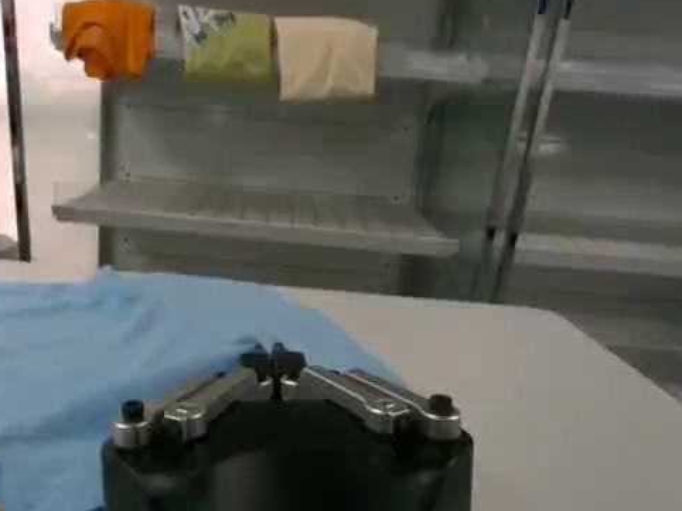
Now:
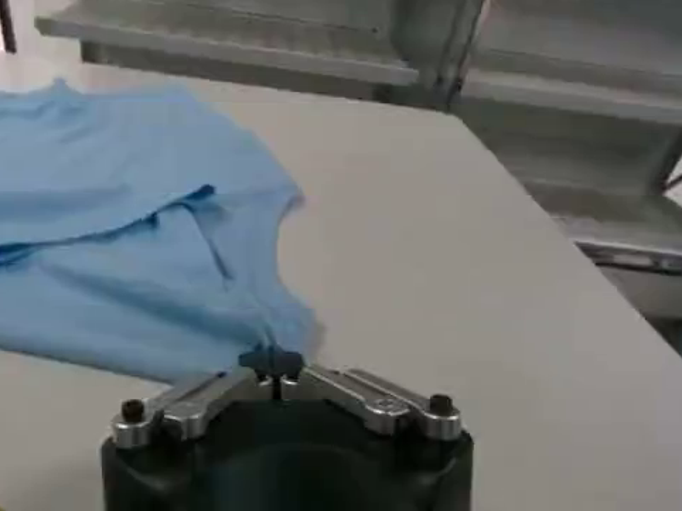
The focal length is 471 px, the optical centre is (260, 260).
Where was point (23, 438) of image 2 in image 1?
out of view
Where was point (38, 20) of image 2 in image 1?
[56, 208]
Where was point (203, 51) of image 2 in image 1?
[225, 231]
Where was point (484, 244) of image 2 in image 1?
out of view
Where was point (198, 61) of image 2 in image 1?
[218, 236]
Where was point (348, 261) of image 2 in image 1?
out of view
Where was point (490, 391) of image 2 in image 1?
out of view
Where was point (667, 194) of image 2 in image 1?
out of view
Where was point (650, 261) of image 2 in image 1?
out of view
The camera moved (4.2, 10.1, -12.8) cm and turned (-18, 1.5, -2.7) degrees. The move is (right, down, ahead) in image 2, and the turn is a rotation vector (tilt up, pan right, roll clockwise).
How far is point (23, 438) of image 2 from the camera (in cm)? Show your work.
Match in image 1: out of view, so can't triangulate
Estimated depth ≈ 18.8 cm
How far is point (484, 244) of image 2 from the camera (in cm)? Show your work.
Match in image 1: out of view, so can't triangulate
Estimated depth ≈ 35.8 cm
